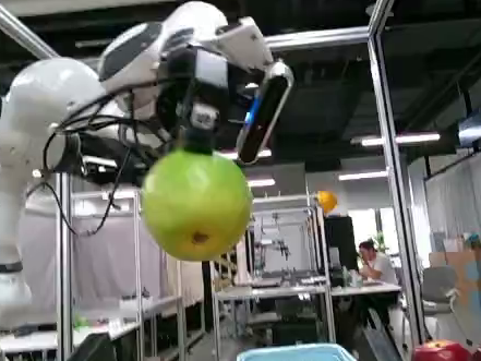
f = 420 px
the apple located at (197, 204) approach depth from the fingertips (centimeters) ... 17.5
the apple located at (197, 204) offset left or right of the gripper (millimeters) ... 43 to the left
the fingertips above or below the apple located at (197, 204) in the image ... below
